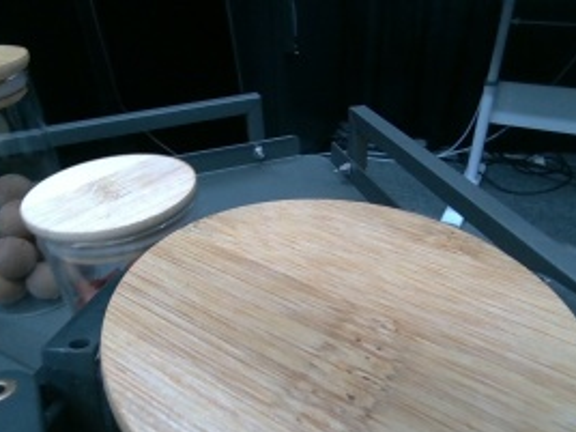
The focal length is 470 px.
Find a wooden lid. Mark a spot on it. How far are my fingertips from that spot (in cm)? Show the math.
Where the fingertips would meet: at (321, 285), depth ≈ 11.2 cm
Wooden lid: at (110, 198), depth ≈ 17.8 cm
Forward = object depth - fingertip depth = 17.8 - 11.2 = 6.6 cm
Right of the fingertips ≈ -7.5 cm
Down from the fingertips ≈ -2.9 cm
Straight-line distance = √(forward² + right² + down²) = √(6.6² + (-7.5)² + (-2.9)²) = 10.4 cm
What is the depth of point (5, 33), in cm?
118.9
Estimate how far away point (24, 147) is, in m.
0.22
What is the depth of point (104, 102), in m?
1.50
